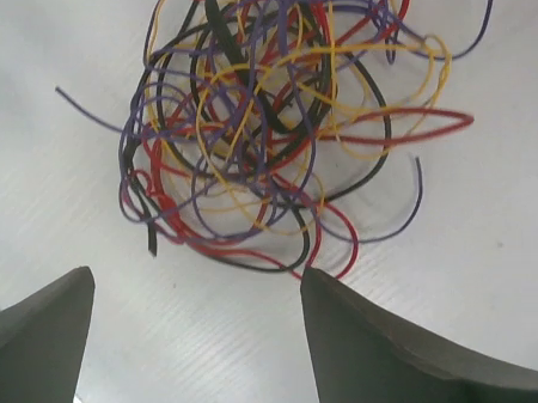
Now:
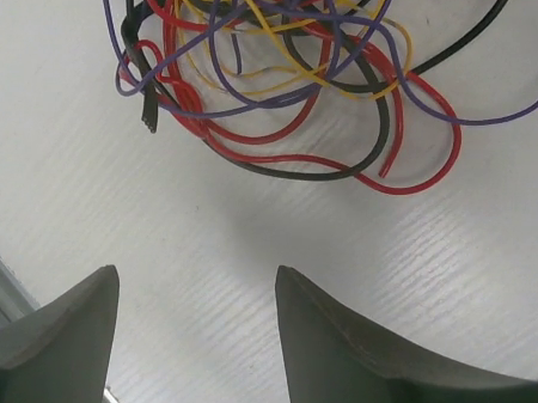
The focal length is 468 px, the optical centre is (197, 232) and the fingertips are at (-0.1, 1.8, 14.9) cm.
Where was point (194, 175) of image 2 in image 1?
[172, 261]
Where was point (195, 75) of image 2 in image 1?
[174, 191]
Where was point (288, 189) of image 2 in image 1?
[242, 277]
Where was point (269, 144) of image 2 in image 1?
[228, 244]
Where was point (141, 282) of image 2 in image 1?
[129, 340]
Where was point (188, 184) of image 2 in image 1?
[167, 268]
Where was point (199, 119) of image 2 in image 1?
[177, 223]
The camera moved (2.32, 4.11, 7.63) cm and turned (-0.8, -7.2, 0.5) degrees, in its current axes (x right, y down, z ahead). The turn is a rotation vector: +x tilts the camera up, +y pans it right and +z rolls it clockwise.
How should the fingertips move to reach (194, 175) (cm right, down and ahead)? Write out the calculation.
Match in image 1: (172, 261)
Lens distortion: small
Corrected for the turn = (172, 261) rotated by (0.8, 7.2, -0.5) degrees = (231, 254)
Disparity in y = 254 − 175 = 79 px
Pixels from centre = 254 − 232 = 22 px
Depth = (focal length × move down − pixels from centre × move ahead) ÷ disparity = (468 × 4.11 − 22 × 7.63) ÷ 79 = (1923.48 − 167.86) ÷ 79 = 1755.62 ÷ 79 = 22.2 cm
Right of the camera = (x − centre x) × depth ÷ focal length = (194 − 197) × 22.2 ÷ 468 = -0.1 cm
Down from the camera = (y − centre y) × depth ÷ focal length = (175 − 232) × 22.2 ÷ 468 = -2.7 cm
From the fingertips = (right, down, depth) − fingertips = (-0.1, -2.7, 22.2) − (-0.1, 1.8, 14.9) = (0.0, -4.5, 7.3) cm
Between the fingers? no
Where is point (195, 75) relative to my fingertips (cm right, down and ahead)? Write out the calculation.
Match in image 1: (174, 191)
Lens distortion: small
Corrected for the turn = (174, 191) rotated by (0.8, 7.2, -0.5) degrees = (233, 184)
Disparity in y = 184 − 75 = 109 px
Pixels from centre = 184 − 232 = -48 px
Depth = (focal length × move down − pixels from centre × move ahead) ÷ disparity = (468 × 4.11 − (-48) × 7.63) ÷ 109 = (1923.48 − (-366.24)) ÷ 109 = 2289.72 ÷ 109 = 21.0 cm
Right of the camera = (x − centre x) × depth ÷ focal length = (195 − 197) × 21.0 ÷ 468 = -0.1 cm
Down from the camera = (y − centre y) × depth ÷ focal length = (75 − 232) × 21.0 ÷ 468 = -7.0 cm
From the fingertips = (right, down, depth) − fingertips = (-0.1, -7.0, 21.0) − (-0.1, 1.8, 14.9) = (0.0, -8.8, 6.1) cm
Between the fingers? no
